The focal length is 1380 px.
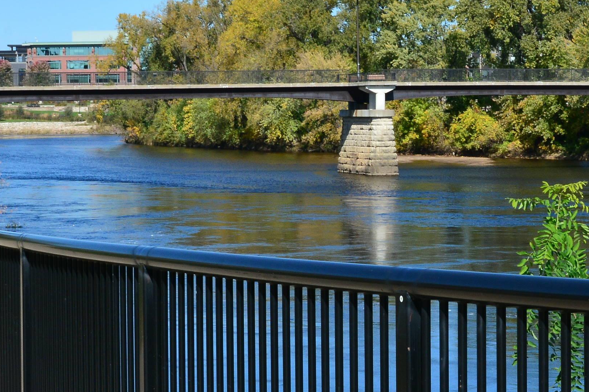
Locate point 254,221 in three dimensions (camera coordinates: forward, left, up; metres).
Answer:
(46.99, 1.32, -0.86)

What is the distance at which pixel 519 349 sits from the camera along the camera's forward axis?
3.89 meters

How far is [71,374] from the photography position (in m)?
6.47

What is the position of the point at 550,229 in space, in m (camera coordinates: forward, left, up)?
(10.06, -1.88, -0.25)

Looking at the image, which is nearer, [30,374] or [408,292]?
[408,292]

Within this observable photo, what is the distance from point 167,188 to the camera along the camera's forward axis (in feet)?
210

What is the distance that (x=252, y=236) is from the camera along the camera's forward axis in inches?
1627

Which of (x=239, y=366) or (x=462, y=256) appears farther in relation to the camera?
(x=462, y=256)

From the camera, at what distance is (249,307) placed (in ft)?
15.9

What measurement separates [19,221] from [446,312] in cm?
4142

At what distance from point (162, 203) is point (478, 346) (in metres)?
51.2

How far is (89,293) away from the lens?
617 centimetres

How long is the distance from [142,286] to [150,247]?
16 centimetres

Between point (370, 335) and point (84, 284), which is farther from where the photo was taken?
point (84, 284)

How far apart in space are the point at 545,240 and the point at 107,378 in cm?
523

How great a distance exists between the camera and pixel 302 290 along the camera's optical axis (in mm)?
4729

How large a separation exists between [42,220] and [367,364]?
137ft

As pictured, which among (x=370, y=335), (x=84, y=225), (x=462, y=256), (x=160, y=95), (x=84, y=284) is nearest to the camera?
(x=370, y=335)

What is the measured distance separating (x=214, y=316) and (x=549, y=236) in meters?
5.54

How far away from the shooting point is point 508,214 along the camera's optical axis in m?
48.2

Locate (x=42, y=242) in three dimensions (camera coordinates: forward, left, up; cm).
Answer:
(669, 118, -22)

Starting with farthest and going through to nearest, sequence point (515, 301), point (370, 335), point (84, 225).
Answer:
point (84, 225), point (370, 335), point (515, 301)

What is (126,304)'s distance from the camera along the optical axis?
19.0 feet
